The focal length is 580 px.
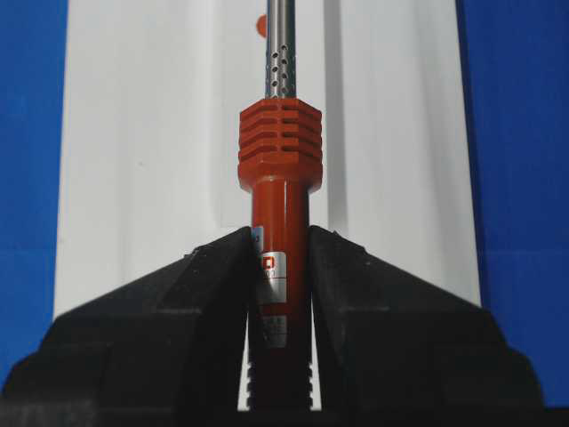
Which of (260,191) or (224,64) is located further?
(224,64)

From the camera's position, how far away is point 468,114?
0.340m

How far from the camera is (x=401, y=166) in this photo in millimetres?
330

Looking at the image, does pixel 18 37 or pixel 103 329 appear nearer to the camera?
pixel 103 329

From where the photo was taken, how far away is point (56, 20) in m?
0.342

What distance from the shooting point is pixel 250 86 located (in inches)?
12.55

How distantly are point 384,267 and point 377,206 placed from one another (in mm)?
218

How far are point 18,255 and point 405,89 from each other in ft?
0.781

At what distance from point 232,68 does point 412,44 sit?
110 mm

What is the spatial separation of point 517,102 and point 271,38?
0.225m

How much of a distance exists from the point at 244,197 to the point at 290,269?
162 mm

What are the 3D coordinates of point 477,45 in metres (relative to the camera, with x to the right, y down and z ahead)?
(0.119, -0.106, 0.349)

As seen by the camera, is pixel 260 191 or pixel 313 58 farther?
pixel 313 58

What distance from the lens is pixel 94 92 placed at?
331 millimetres

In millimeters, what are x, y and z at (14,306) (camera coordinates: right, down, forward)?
(-142, 45, 308)

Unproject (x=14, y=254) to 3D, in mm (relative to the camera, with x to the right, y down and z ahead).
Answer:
(-144, 18, 313)

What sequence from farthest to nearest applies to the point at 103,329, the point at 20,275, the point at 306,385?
1. the point at 20,275
2. the point at 306,385
3. the point at 103,329

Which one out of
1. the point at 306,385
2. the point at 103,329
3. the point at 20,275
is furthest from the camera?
the point at 20,275

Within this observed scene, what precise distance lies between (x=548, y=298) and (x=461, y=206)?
0.227 feet

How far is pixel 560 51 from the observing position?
34.8 cm

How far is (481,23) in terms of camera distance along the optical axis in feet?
1.153

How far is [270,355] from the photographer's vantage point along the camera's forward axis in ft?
0.463

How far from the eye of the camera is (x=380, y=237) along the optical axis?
12.66 inches
